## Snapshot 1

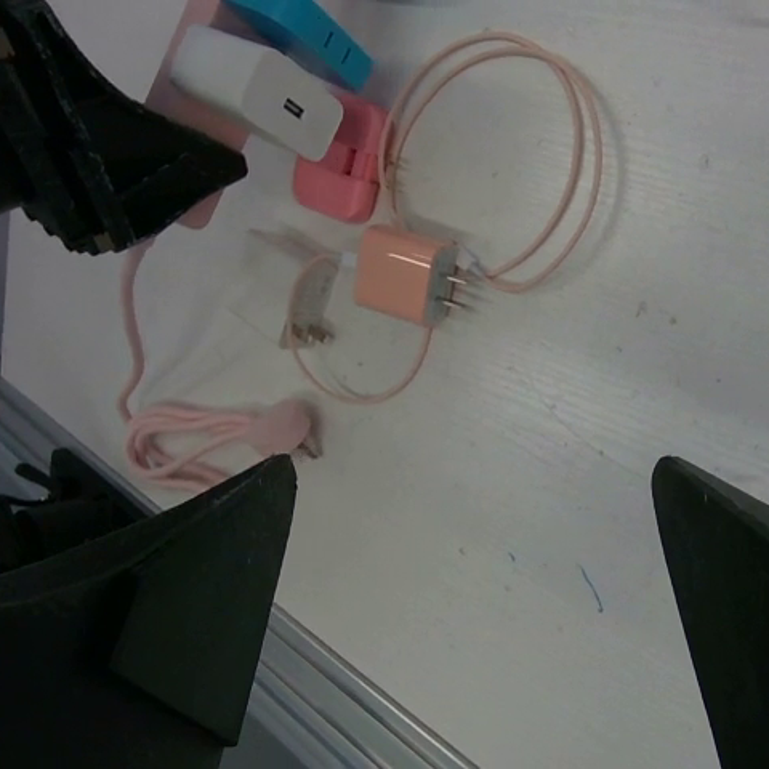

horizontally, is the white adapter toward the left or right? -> left
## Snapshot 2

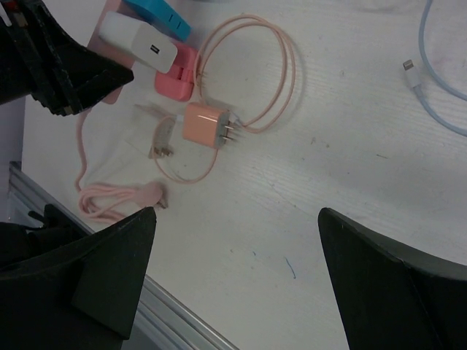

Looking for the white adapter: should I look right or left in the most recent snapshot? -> left
